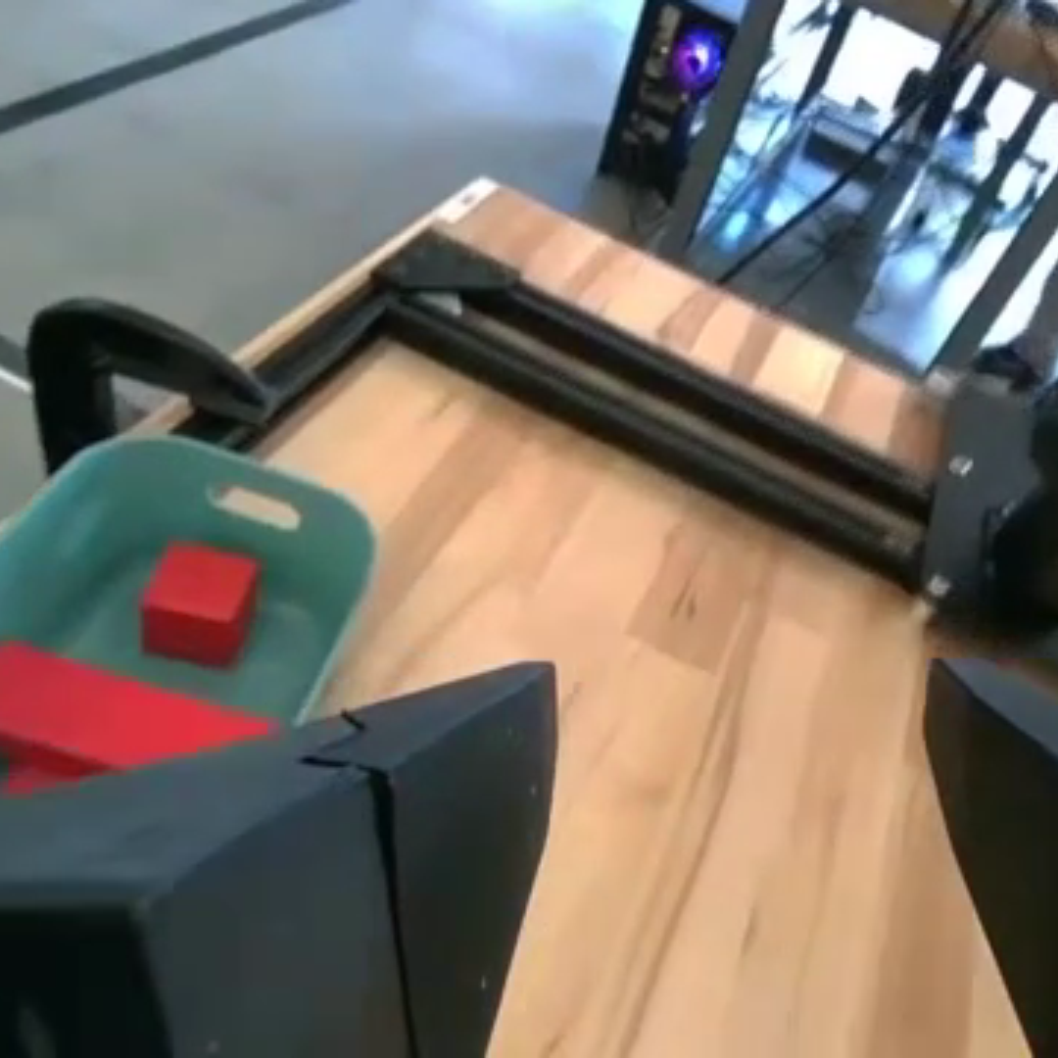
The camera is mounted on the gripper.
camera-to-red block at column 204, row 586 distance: 33 centimeters
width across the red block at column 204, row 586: 3 centimeters
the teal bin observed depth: 34 centimeters
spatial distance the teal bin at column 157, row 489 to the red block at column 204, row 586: 4 centimeters
